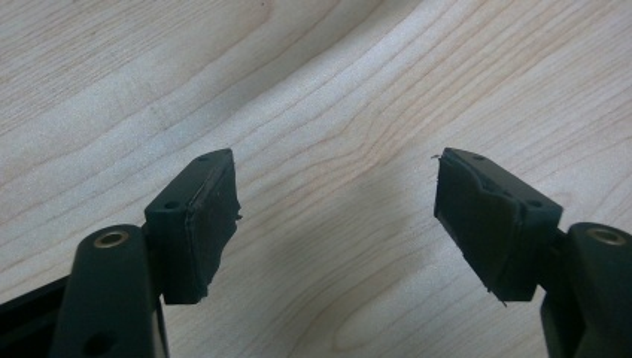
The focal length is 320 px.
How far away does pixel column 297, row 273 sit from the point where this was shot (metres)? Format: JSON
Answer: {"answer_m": 0.116}
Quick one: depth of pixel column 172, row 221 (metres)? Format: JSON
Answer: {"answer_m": 0.069}
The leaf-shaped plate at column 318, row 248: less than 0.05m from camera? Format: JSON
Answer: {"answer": null}
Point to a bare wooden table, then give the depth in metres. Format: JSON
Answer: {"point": [336, 90], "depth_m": 0.124}
